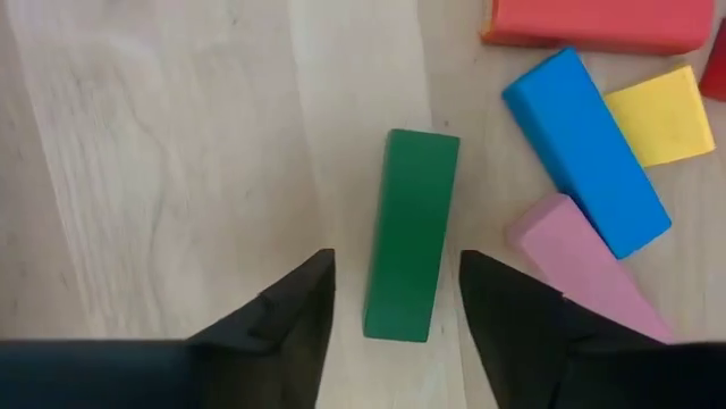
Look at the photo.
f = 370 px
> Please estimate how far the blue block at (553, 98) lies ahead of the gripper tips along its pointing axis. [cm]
3.2
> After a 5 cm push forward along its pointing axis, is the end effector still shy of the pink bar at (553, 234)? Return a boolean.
false
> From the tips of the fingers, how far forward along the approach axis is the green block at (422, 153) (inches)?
0.7
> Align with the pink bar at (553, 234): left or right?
right
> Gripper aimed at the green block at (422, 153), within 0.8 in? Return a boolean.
false
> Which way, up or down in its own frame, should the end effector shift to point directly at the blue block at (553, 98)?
up
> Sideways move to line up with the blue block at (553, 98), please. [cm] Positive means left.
-5.3
